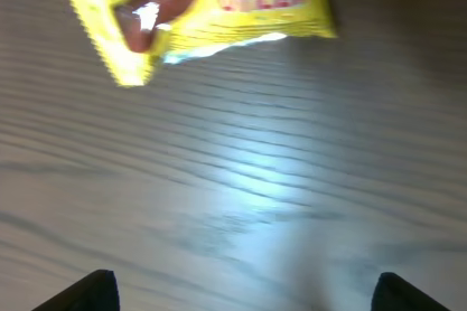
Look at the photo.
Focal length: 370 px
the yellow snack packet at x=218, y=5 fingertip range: 4.4 inches
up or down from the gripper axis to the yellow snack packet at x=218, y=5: up
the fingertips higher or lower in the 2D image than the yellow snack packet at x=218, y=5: lower
